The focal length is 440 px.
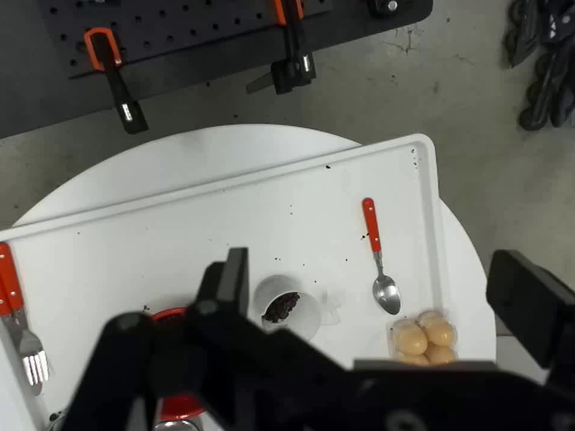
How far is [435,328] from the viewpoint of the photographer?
70.7cm

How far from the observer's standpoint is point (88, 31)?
45.5cm

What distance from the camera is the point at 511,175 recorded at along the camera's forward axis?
1580mm

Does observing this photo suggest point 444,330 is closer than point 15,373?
No

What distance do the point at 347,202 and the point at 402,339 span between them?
245 millimetres

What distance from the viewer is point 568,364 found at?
9.3 centimetres

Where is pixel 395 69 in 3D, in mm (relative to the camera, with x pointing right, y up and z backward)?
(340, 463, -1392)

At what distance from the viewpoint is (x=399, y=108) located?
4.674 ft

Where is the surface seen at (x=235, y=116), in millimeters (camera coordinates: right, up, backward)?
(-156, 295, -1305)

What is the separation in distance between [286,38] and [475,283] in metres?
0.519

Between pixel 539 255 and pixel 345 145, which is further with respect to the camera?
pixel 539 255

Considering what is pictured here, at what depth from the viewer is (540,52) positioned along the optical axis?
148.5 centimetres

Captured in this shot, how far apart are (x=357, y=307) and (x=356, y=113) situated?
843mm

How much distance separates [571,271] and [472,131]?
2.461ft

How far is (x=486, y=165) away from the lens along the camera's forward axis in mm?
1545

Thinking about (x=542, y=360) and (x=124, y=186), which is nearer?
(x=542, y=360)

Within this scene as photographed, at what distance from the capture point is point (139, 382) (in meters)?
0.089
